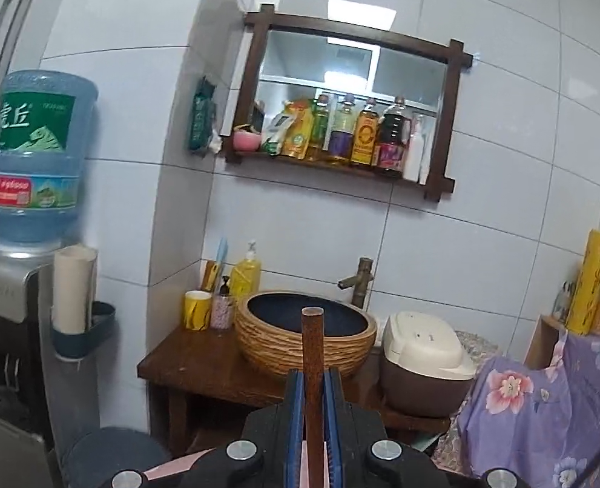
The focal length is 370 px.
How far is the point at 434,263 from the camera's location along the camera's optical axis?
1206 millimetres

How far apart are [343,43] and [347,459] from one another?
1.298m

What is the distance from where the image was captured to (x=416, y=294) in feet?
4.013

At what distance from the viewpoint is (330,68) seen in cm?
115.6

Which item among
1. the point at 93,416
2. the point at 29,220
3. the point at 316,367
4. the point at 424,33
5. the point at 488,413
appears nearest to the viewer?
the point at 316,367

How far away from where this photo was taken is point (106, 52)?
0.789 metres

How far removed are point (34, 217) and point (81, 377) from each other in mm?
438

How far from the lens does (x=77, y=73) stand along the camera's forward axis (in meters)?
0.801

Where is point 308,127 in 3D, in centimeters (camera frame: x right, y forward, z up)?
(2.4, 109.4, 35.6)

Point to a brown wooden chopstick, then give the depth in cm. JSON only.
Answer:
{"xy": [313, 399], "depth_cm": 11.3}

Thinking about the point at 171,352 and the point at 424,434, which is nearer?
the point at 424,434

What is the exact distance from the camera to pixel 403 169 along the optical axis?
3.561ft

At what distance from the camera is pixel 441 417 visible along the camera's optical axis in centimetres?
78.7

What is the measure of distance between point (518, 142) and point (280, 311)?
1.014 metres

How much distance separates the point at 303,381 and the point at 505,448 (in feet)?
2.950

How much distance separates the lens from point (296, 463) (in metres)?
0.073

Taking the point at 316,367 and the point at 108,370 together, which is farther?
the point at 108,370

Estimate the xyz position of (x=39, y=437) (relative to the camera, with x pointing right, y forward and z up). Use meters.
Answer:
(-0.631, 0.632, -0.433)
